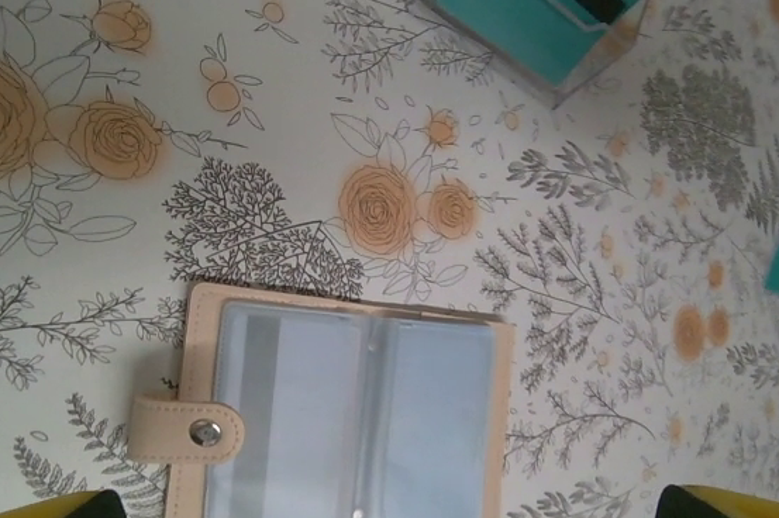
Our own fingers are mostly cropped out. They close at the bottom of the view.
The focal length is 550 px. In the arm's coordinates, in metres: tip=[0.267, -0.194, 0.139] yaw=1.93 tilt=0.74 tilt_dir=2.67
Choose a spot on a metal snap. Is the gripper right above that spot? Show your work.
Metal snap: at (203, 431)
Going straight down, the gripper lands at: (220, 429)
Gap right in the image ≈ -0.004 m
Gap up in the image ≈ -0.001 m
Image right, in the arm's axes = (cos(yaw), sin(yaw)) = (cos(1.93), sin(1.93)) = (-0.352, 0.936)
Image up, in the arm's axes = (-sin(yaw), cos(yaw)) = (-0.936, -0.352)
Move = gap right × image right + gap up × image up = -0.004 × (-0.352, 0.936) + (-0.001) × (-0.936, -0.352) = (0.002, -0.003) m
New position = tip + move = (0.267, -0.194) + (0.002, -0.003) = (0.269, -0.197) m
Length of the move = √(0.002² + (-0.003)²) = 0.004 m
Lined up (within 0.02 m)? 0.004 < 0.02, so yes
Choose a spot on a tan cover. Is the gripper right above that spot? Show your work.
Tan cover: at (157, 445)
Going straight down, the gripper lands at: (220, 429)
Gap right in the image ≈ -0.017 m
Gap up in the image ≈ -0.005 m
Image right, in the arm's axes = (cos(yaw), sin(yaw)) = (cos(1.93), sin(1.93)) = (-0.352, 0.936)
Image up, in the arm's axes = (-sin(yaw), cos(yaw)) = (-0.936, -0.352)
Move = gap right × image right + gap up × image up = -0.017 × (-0.352, 0.936) + (-0.005) × (-0.936, -0.352) = (0.011, -0.014) m
New position = tip + move = (0.267, -0.194) + (0.011, -0.014) = (0.278, -0.208) m
Length of the move = √(0.011² + (-0.014)²) = 0.018 m
Lined up (within 0.02 m)? 0.018 < 0.02, so yes
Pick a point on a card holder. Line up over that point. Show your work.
Card holder: at (366, 410)
Going straight down, the gripper lands at: (220, 429)
Gap right in the image ≈ 0.067 m
Gap up in the image ≈ -0.003 m
Image right, in the arm's axes = (cos(yaw), sin(yaw)) = (cos(1.93), sin(1.93)) = (-0.352, 0.936)
Image up, in the arm's axes = (-sin(yaw), cos(yaw)) = (-0.936, -0.352)
Move = gap right × image right + gap up × image up = 0.067 × (-0.352, 0.936) + (-0.003) × (-0.936, -0.352) = (-0.021, 0.064) m
New position = tip + move = (0.267, -0.194) + (-0.021, 0.064) = (0.246, -0.130) m
Length of the move = √((-0.021)² + 0.064²) = 0.067 m
Lined up to begin with (within 0.02 m)? 0.067 ≥ 0.02, so no
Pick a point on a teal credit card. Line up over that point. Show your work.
Teal credit card: at (505, 9)
Going straight down, the gripper lands at: (220, 429)
Gap right in the image ≈ 0.135 m
Gap up in the image ≈ 0.178 m
Image right, in the arm's axes = (cos(yaw), sin(yaw)) = (cos(1.93), sin(1.93)) = (-0.352, 0.936)
Image up, in the arm's axes = (-sin(yaw), cos(yaw)) = (-0.936, -0.352)
Move = gap right × image right + gap up × image up = 0.135 × (-0.352, 0.936) + 0.178 × (-0.936, -0.352) = (-0.214, 0.064) m
New position = tip + move = (0.267, -0.194) + (-0.214, 0.064) = (0.053, -0.130) m
Length of the move = √((-0.214)² + 0.064²) = 0.223 m
Lined up to begin with (within 0.02 m)? 0.223 ≥ 0.02, so no
